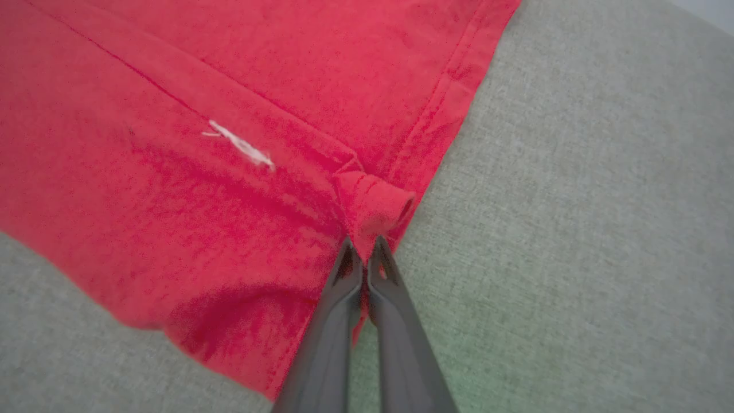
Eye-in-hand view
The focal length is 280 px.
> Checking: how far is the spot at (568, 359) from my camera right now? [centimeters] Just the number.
10.2
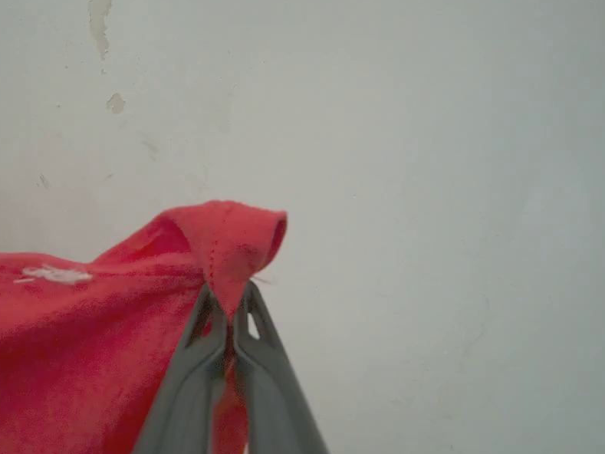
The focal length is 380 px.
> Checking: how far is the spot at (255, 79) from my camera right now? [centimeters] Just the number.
33.3
